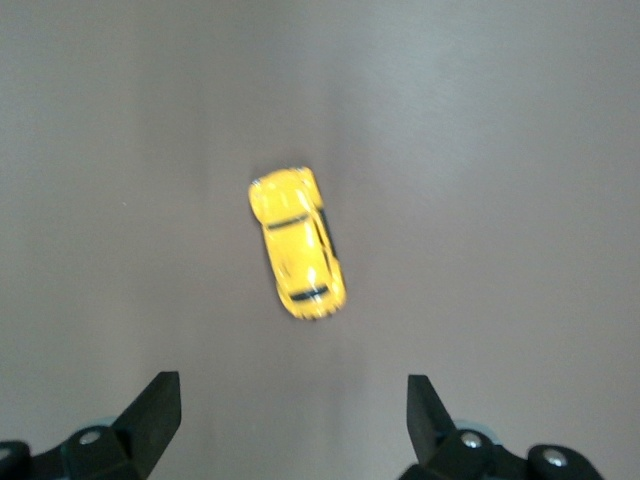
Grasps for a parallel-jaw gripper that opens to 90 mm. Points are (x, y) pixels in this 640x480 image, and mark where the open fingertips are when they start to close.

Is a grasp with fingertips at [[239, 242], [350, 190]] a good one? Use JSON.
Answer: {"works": true}

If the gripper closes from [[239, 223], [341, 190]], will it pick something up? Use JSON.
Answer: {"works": true}

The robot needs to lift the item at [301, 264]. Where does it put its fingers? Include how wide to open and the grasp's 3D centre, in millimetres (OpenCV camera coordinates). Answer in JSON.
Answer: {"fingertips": [[258, 256], [343, 229]], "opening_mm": 63, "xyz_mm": [-16, 1, 273]}

